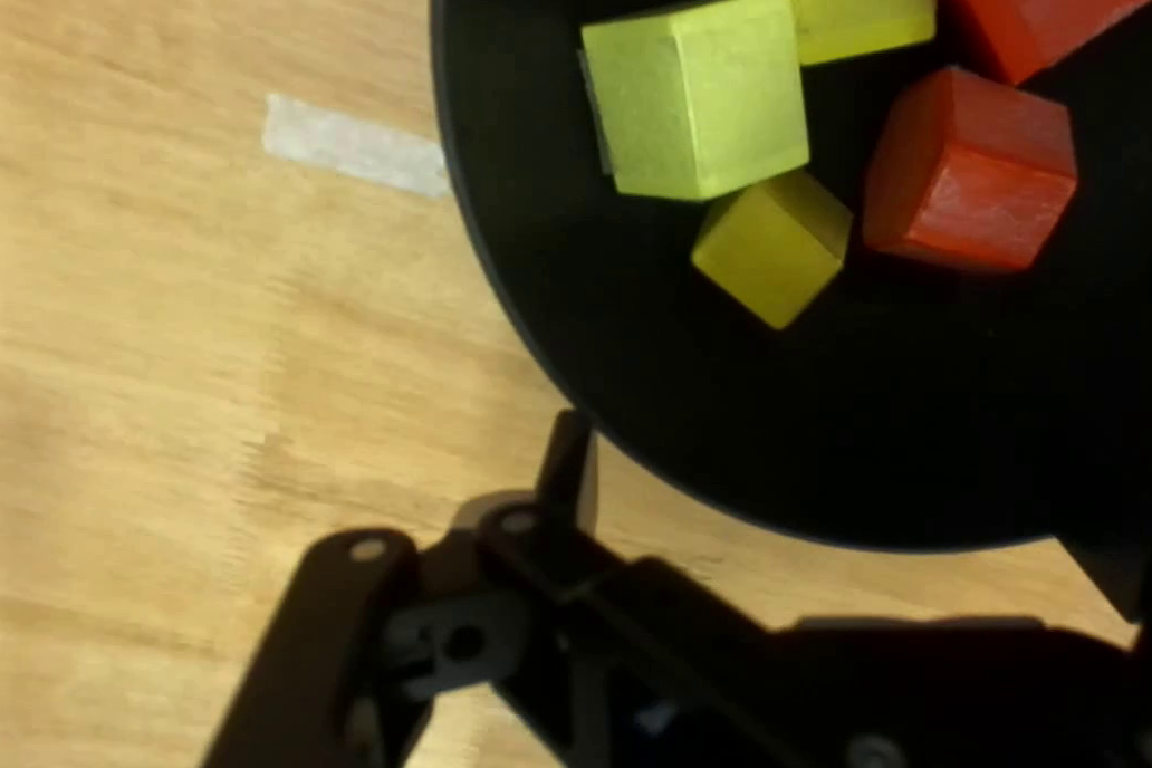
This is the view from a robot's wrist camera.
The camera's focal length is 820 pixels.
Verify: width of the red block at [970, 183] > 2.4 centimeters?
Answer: yes
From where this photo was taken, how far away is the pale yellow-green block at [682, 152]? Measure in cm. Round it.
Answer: 15 centimeters
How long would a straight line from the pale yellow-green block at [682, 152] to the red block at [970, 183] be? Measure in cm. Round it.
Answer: 6 centimeters
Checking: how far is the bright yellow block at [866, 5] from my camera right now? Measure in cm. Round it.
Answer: 16 centimeters
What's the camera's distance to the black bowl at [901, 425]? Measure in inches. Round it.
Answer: 7 inches
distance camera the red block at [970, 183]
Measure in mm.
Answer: 156 millimeters
